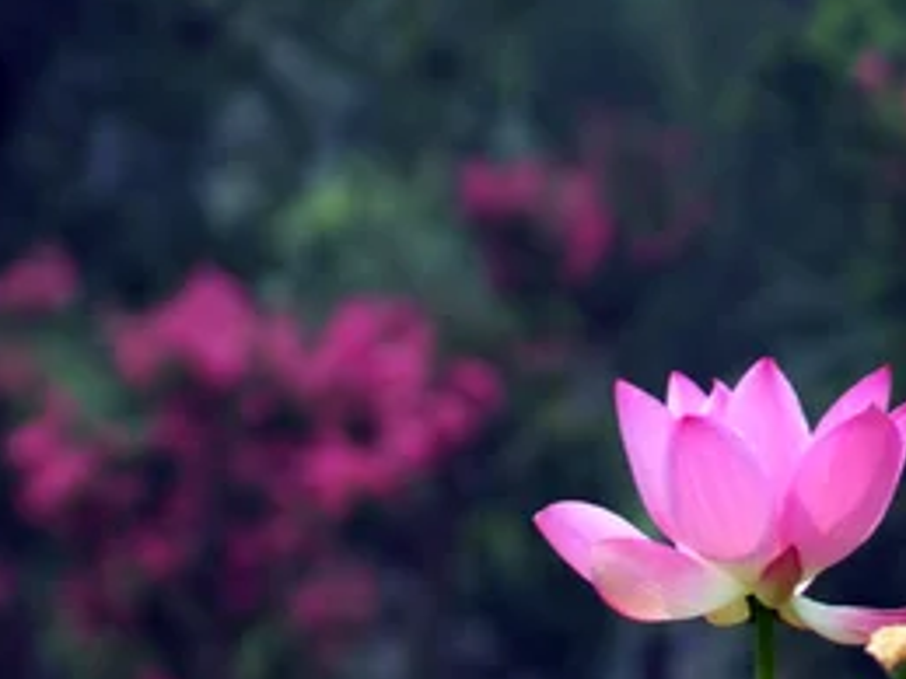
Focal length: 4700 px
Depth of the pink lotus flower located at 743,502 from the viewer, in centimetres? 242 cm.
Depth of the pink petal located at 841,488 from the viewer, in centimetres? 239 cm.
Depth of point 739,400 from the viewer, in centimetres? 247 cm.
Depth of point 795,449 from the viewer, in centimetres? 247 cm.
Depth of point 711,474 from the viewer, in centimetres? 244 cm.
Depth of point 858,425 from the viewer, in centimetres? 236 cm.
